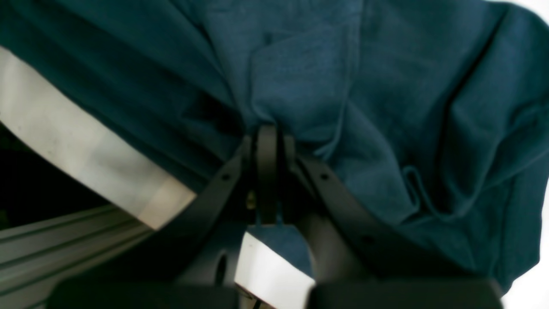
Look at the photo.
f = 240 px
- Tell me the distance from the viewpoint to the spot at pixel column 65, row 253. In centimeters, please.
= 21.1
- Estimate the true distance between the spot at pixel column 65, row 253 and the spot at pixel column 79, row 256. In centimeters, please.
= 1.1
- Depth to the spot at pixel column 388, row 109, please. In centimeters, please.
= 13.1
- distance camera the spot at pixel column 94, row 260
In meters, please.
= 0.226
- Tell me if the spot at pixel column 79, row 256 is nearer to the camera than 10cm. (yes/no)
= No.
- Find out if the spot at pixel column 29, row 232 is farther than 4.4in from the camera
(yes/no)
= Yes.
